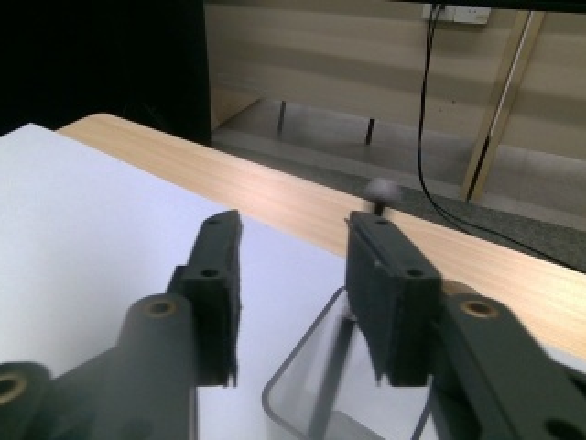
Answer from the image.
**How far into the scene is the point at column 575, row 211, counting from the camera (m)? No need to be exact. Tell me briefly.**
The depth is 1.5m.

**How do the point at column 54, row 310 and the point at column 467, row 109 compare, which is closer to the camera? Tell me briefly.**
That would be the point at column 54, row 310.

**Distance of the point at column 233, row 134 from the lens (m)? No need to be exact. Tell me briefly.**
1.9m, roughly.

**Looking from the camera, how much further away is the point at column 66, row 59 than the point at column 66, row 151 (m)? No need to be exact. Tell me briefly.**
Estimated 0.5m.

